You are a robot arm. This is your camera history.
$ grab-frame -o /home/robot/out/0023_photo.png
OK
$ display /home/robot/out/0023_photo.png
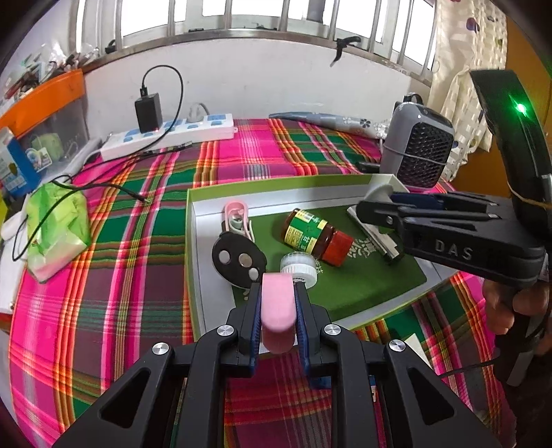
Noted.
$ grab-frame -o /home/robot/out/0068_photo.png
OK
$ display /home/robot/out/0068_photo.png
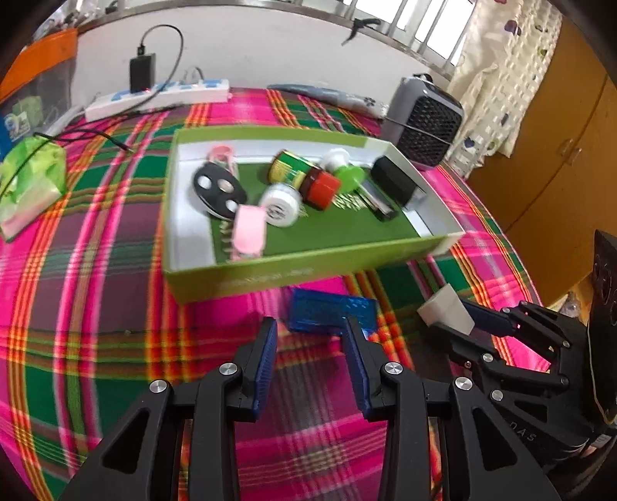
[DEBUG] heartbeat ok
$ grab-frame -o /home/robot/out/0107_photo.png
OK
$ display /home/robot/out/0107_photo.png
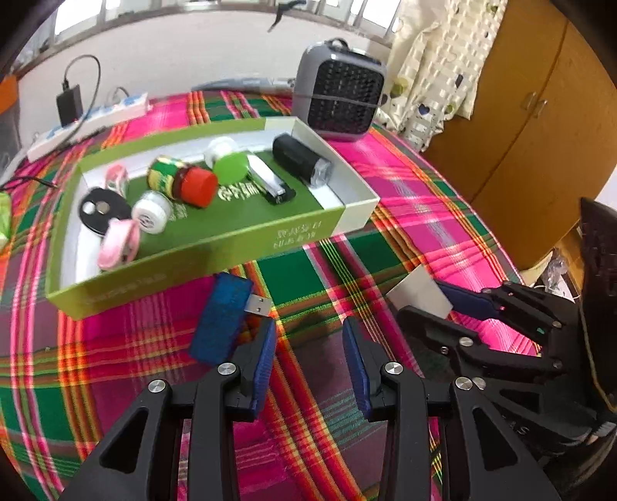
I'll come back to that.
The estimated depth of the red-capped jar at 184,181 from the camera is 0.149m.
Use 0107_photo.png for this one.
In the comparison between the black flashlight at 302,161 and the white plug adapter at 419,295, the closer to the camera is the white plug adapter.
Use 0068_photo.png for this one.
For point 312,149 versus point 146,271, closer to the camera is point 146,271.
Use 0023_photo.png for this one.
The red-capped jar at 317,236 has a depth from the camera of 0.162m.
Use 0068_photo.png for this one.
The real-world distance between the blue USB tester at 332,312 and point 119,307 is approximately 0.128m.
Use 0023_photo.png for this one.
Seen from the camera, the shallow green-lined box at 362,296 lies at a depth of 0.161m.
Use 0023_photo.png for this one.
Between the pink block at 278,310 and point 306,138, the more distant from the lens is point 306,138.
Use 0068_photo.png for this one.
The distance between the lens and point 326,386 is 0.118m.
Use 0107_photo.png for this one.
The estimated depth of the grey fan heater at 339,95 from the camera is 0.232m.
